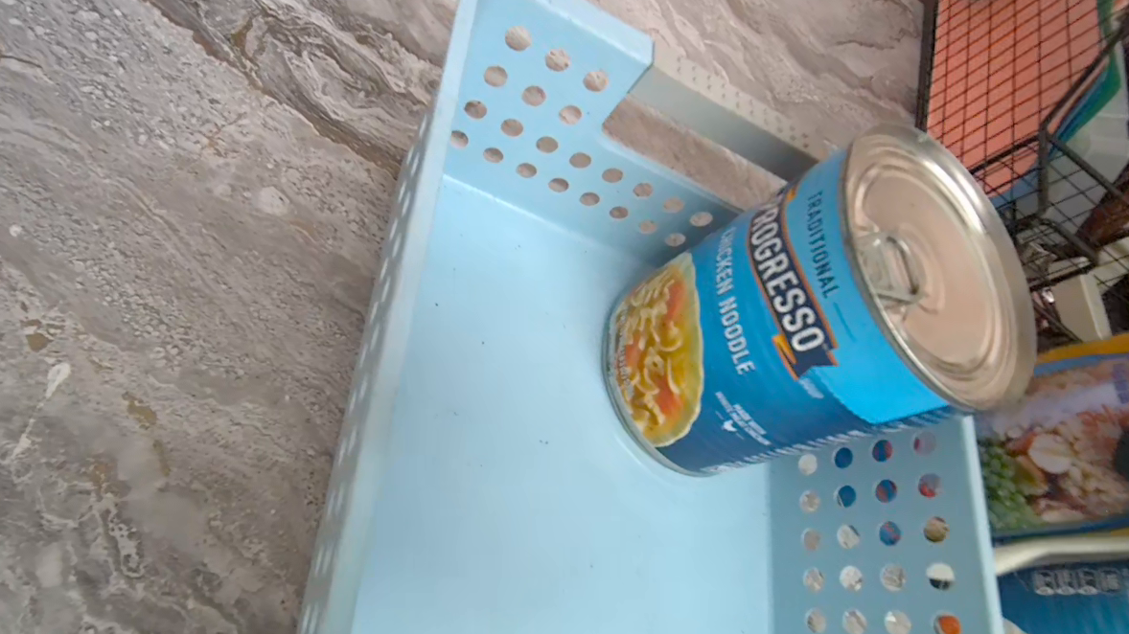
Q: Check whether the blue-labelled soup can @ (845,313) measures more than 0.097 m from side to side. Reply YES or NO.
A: NO
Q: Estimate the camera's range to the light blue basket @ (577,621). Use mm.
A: 226 mm
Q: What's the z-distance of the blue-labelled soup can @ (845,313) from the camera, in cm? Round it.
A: 17 cm
